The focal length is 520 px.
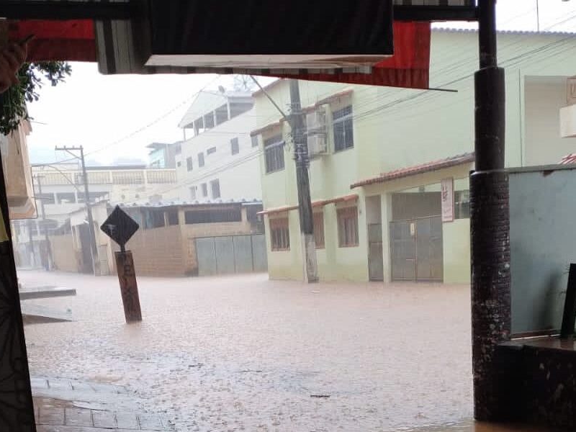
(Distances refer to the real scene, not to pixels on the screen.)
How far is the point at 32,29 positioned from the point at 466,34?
596 inches

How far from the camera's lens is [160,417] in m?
4.15

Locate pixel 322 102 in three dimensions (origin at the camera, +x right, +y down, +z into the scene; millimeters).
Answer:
(1167, -3785, 17429)

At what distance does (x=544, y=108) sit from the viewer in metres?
16.6

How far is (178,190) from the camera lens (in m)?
41.1

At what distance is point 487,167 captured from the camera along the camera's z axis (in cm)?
332

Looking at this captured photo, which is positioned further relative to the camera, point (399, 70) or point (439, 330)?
point (439, 330)

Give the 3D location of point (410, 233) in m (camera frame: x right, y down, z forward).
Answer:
(3.45, 0.50, 14.76)

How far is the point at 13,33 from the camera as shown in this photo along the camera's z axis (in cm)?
297

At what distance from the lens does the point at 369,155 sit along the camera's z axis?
16372 millimetres

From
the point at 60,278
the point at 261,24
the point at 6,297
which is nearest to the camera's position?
the point at 6,297

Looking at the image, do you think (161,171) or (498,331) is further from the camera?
(161,171)

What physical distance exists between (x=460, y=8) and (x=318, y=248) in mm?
15411

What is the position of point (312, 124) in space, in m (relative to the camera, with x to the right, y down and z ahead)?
(0.84, -3.09, 17.70)

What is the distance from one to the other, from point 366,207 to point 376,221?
54cm

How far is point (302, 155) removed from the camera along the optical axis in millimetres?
17622

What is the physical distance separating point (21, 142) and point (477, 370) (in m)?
10.6

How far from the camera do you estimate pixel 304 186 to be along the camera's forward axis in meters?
17.5

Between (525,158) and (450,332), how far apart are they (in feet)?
32.3

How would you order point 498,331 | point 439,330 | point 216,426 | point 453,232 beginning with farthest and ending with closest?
point 453,232, point 439,330, point 216,426, point 498,331

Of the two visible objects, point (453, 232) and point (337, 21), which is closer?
point (337, 21)

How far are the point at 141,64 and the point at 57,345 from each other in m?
6.59

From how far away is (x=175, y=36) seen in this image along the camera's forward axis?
2.67 metres
